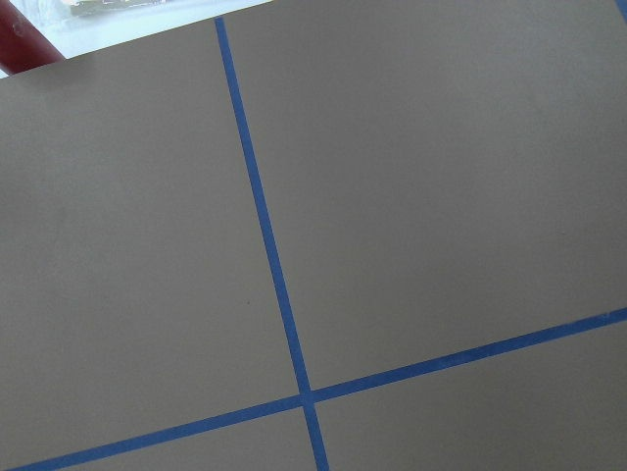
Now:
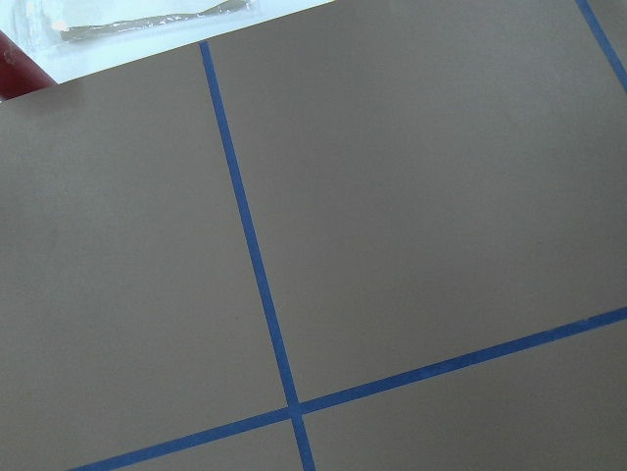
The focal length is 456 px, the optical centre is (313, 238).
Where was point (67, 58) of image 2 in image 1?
[76, 33]
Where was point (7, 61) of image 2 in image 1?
[16, 33]
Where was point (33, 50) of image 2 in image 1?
[42, 24]
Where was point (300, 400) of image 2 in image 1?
[312, 388]
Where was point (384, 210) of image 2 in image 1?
[402, 196]
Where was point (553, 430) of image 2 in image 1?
[571, 424]
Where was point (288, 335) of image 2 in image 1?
[301, 321]
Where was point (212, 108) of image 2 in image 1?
[226, 86]
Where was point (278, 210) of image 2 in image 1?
[293, 193]
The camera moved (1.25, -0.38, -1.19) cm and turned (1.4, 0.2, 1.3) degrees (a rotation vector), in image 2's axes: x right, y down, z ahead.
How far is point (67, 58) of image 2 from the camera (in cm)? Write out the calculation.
Same point in image 1: (76, 33)
Lens distortion: small
With the camera's turn undone = (76, 33) rotated by (-1.4, -0.2, -1.3) degrees = (72, 51)
Disparity in y = 51 - 58 = -7 px, too small to triangulate
Depth ≈ 61.4 cm
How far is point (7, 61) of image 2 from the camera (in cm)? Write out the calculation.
Same point in image 1: (16, 33)
Lens distortion: small
With the camera's turn undone = (16, 33) rotated by (-1.4, -0.2, -1.3) degrees = (12, 53)
Disparity in y = 53 - 61 = -8 px, too small to triangulate
Depth ≈ 51.1 cm
